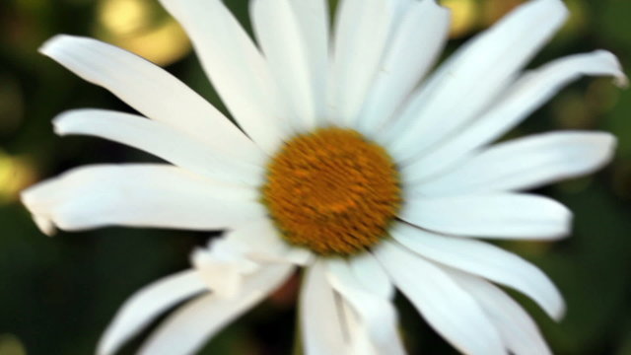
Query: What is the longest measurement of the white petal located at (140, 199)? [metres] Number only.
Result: 0.028
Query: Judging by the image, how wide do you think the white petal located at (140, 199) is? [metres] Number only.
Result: 0.007
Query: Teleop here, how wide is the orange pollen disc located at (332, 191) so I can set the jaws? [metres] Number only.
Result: 0.017
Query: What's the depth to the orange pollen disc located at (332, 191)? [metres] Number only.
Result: 0.168
